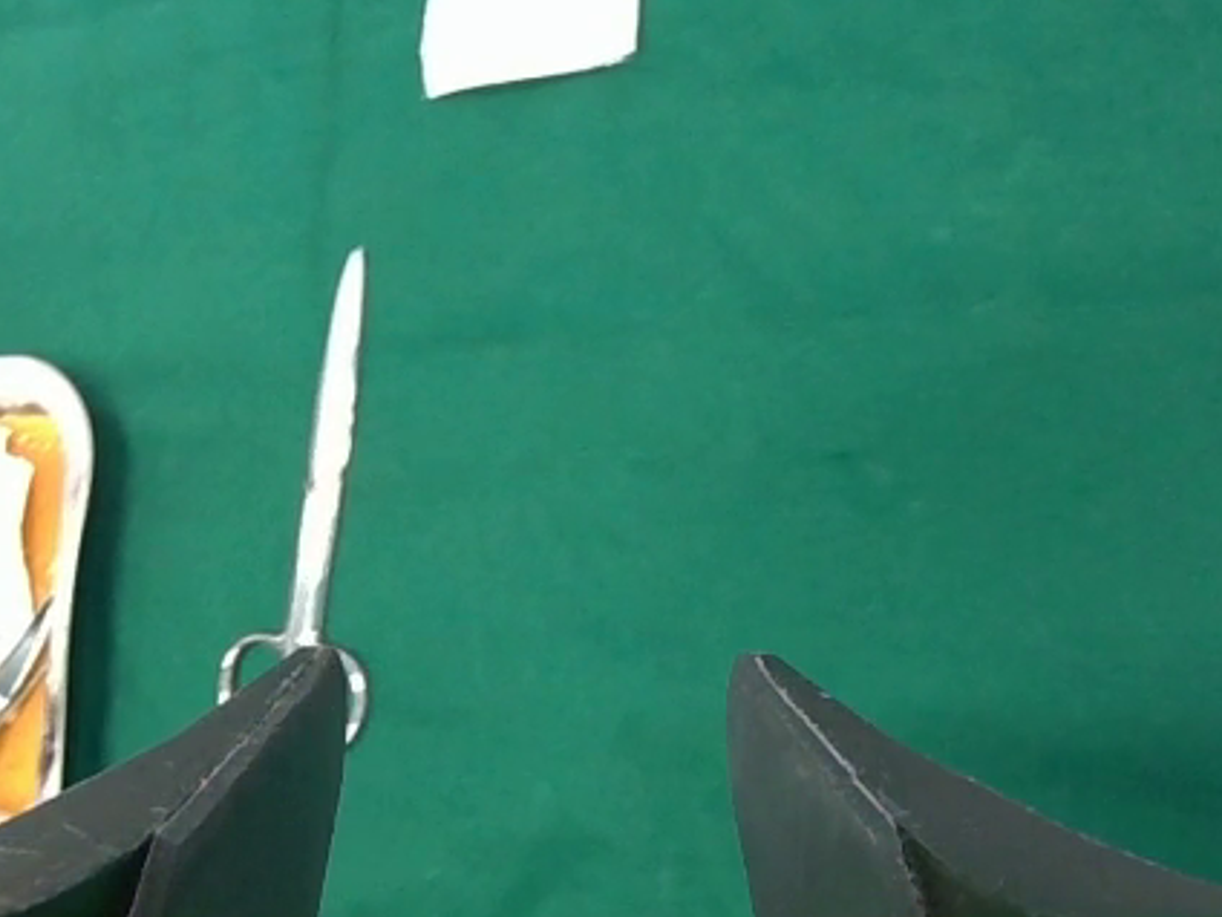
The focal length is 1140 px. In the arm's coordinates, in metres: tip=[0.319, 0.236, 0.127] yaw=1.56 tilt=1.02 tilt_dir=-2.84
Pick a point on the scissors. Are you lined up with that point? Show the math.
Scissors: pixel (332, 433)
Where the gripper would land if it went straight down: (756, 641)
Error right in the picture ≈ -0.119 m
Error up in the picture ≈ 0.055 m
Picture right, in the arm's axes = (cos(yaw), sin(yaw)) = (cos(1.56), sin(1.56)) = (0.011, 1.000)
Picture up, in the arm's axes = (-sin(yaw), cos(yaw)) = (-1.000, 0.011)
Move = error right × picture right + error up × picture up = -0.119 × (0.011, 1.000) + 0.055 × (-1.000, 0.011) = (-0.056, -0.118) m
Target = tip + move = (0.319, 0.236) + (-0.056, -0.118) = (0.263, 0.118) m
Distance to move = √((-0.056)² + (-0.118)²) = 0.131 m
Lined up (within 0.02 m)? 0.131 ≥ 0.02, so no
